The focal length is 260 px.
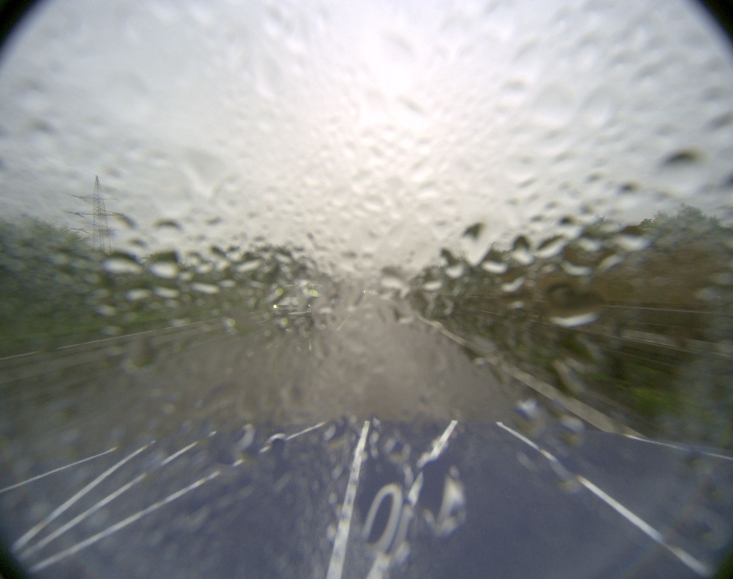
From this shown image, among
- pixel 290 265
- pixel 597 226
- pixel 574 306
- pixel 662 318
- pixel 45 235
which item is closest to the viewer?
pixel 662 318

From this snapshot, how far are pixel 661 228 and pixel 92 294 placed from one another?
50.4 metres

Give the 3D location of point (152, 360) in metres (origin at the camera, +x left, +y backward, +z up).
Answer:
(5.44, -6.50, -1.70)

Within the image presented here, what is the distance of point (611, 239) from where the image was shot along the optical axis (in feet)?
122

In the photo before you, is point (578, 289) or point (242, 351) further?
point (242, 351)

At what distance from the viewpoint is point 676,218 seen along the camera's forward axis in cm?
2796

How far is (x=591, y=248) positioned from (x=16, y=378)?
4824 centimetres

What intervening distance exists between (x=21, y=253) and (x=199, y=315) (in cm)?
921

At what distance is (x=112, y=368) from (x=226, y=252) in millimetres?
38133

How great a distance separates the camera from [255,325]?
42.8 feet

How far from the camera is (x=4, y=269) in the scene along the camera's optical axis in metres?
13.7

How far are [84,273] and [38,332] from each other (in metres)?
5.50

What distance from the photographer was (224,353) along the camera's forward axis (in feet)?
22.9

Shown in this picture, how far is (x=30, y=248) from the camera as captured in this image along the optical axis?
14204 millimetres

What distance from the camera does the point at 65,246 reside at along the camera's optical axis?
15450 mm

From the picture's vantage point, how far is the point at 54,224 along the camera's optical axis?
1516 centimetres

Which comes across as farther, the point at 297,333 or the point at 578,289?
the point at 297,333

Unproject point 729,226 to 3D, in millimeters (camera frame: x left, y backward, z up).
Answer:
(-33214, -23657, 6080)

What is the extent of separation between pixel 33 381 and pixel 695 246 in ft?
148

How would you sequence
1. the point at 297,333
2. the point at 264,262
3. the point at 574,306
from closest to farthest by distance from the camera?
the point at 574,306, the point at 297,333, the point at 264,262

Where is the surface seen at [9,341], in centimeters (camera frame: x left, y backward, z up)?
(1352, -971, -186)

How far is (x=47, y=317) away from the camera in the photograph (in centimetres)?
1338

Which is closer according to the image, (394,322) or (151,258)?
(394,322)
